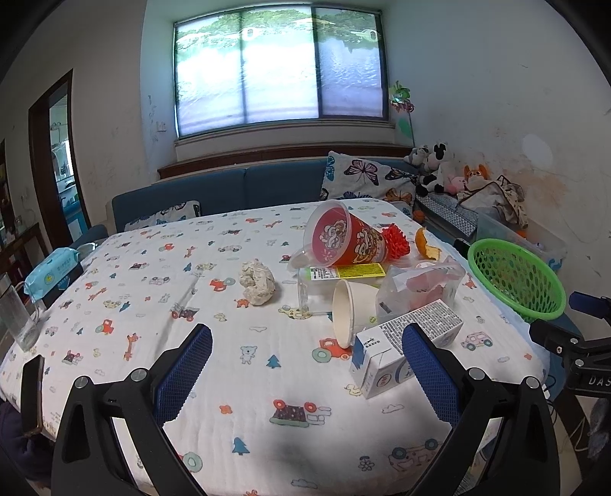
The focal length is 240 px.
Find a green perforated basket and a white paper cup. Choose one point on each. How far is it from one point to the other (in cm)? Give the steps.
Green perforated basket: pixel (497, 269), depth ≈ 45.2 cm
White paper cup: pixel (353, 298), depth ≈ 22.9 cm
Offset in the image plane ≈ 44.3 cm
Depth offset = 45.2 - 22.9 = 22.3 cm
Total distance = √(offset in the image plane² + depth offset²) = √(44.3² + 22.3²) = 49.6 cm
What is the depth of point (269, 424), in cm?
17.8
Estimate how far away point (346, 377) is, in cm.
22.0
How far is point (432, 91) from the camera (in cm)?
117.9
